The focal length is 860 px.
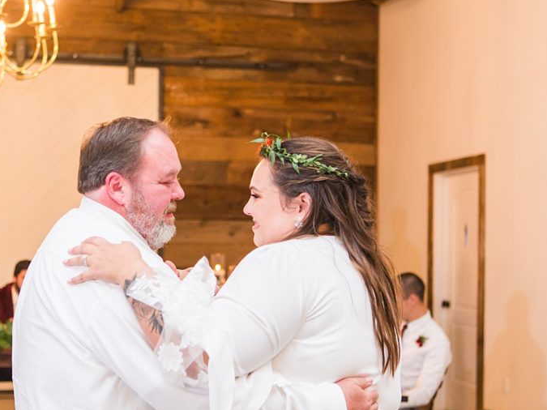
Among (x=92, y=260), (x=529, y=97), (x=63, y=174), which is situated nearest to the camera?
(x=92, y=260)

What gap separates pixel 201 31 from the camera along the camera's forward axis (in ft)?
30.6

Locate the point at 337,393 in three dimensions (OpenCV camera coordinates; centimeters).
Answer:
(14, 40, 184)

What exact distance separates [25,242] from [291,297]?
755 centimetres

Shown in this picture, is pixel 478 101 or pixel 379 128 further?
pixel 379 128

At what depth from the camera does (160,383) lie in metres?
1.81

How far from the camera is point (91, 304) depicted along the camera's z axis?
73.3 inches

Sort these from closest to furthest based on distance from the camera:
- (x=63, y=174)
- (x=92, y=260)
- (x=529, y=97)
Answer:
1. (x=92, y=260)
2. (x=529, y=97)
3. (x=63, y=174)

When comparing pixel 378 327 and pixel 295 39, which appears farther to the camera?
pixel 295 39

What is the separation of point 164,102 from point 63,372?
7.49 meters

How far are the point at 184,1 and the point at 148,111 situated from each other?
1.26 meters

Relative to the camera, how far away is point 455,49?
319 inches

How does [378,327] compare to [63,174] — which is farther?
[63,174]

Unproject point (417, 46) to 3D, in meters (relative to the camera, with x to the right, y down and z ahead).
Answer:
(1.48, -1.63, 8.91)

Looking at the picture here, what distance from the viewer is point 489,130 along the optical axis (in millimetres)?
7468

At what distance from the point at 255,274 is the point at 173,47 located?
25.5ft

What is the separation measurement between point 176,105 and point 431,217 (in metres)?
2.95

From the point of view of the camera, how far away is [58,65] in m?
8.91

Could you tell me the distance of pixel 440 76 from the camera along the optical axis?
27.5ft

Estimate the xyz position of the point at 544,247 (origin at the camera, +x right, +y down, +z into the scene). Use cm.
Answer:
(204, 32, 659)

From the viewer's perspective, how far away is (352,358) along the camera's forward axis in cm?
187

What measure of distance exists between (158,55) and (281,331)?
7794mm

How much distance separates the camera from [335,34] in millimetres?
9770
